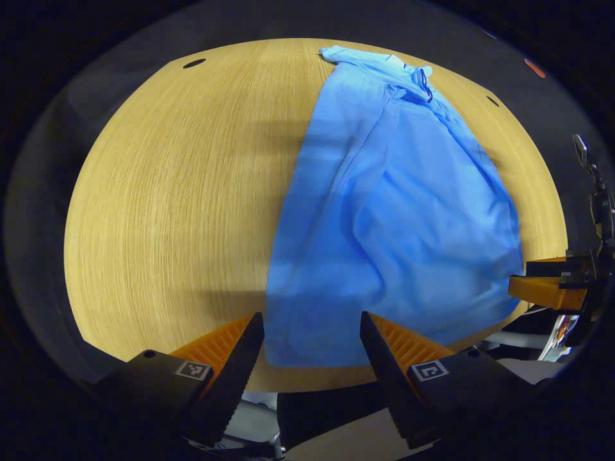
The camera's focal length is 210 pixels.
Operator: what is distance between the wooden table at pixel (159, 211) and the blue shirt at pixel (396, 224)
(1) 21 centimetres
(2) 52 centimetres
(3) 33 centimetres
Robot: 1
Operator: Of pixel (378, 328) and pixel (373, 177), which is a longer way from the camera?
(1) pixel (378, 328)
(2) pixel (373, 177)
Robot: 2
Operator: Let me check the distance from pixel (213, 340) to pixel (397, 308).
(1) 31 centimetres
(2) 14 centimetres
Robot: 2
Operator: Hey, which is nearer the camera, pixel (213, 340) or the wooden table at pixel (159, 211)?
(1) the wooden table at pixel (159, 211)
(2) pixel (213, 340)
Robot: 2
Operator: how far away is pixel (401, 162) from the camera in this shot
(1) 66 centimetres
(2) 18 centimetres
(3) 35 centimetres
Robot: 2
